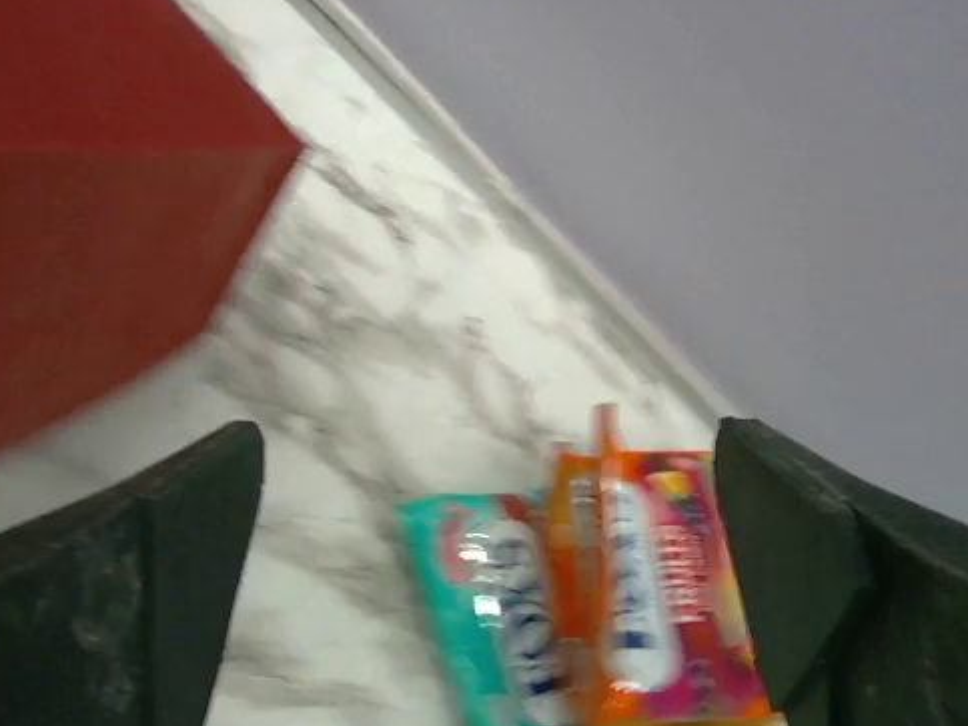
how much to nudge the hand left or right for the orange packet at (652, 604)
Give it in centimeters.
6.2 right
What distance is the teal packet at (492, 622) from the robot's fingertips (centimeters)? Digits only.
24.8
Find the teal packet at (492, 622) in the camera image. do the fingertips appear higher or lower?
higher
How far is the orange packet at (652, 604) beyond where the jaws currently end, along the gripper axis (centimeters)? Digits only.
4.5
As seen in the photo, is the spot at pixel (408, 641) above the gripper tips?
no
